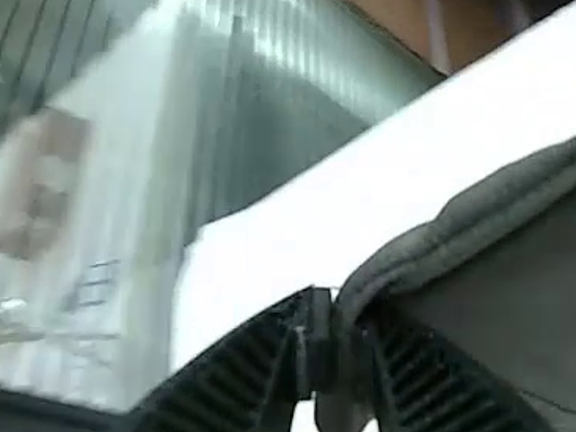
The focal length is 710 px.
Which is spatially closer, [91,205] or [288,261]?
[288,261]

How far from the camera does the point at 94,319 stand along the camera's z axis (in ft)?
2.47

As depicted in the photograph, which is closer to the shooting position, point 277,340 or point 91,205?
point 277,340

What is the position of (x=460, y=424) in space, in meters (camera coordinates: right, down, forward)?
(0.022, 0.027, 0.091)

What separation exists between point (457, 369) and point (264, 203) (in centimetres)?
55.6

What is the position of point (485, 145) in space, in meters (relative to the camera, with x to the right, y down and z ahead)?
(0.137, -0.049, 0.480)

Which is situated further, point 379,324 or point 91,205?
point 91,205

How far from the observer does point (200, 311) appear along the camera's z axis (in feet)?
2.16

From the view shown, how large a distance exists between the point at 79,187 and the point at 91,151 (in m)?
0.06

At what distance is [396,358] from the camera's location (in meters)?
0.11

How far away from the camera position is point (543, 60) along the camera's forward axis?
472 millimetres

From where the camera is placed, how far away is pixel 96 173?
871 millimetres

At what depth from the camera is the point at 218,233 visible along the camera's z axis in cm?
69.3

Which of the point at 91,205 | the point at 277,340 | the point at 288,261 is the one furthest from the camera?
the point at 91,205

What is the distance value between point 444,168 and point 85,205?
1.570 feet

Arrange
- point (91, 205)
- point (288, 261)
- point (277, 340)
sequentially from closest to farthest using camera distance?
point (277, 340) < point (288, 261) < point (91, 205)

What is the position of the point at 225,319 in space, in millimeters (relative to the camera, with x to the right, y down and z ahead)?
(-53, 89, 623)

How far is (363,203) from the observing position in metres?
0.55

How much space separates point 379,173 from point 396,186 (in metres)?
0.03

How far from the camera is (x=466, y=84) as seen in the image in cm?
52.0

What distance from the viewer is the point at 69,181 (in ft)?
2.78

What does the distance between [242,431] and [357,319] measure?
0.04m
